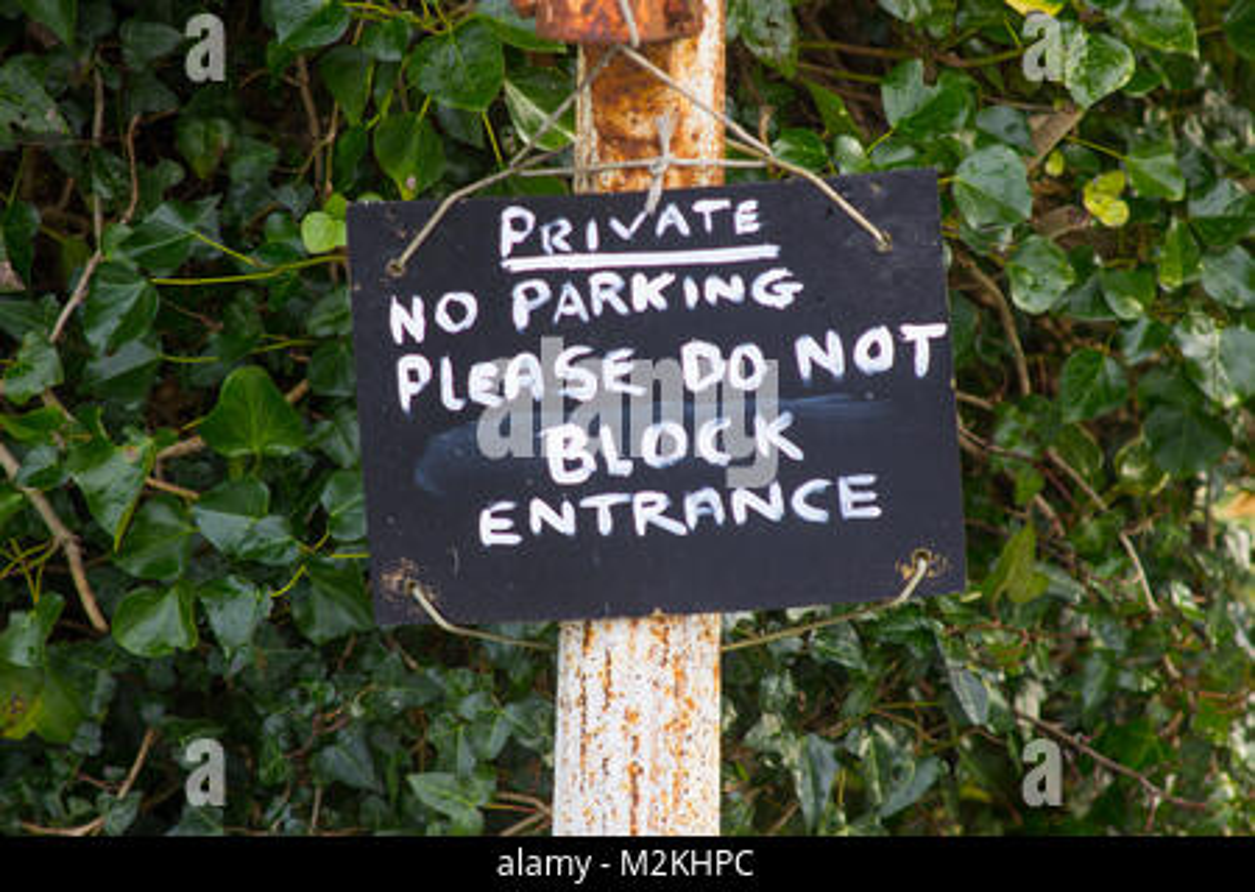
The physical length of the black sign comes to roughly 0.33 m.
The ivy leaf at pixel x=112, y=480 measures 0.05 m across.
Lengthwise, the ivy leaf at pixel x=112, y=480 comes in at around 0.07 m.
